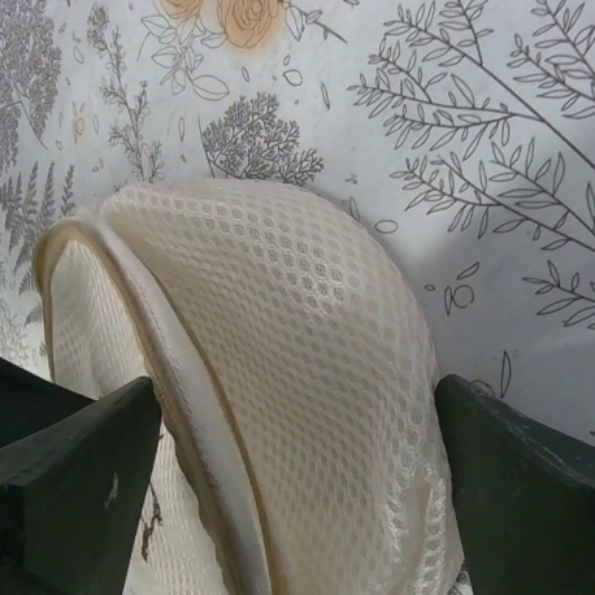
L/R of the drawing at [251, 139] w.r.t. gripper: left
tool tip to the drawing at [251, 139] along axis (inches): 3.5
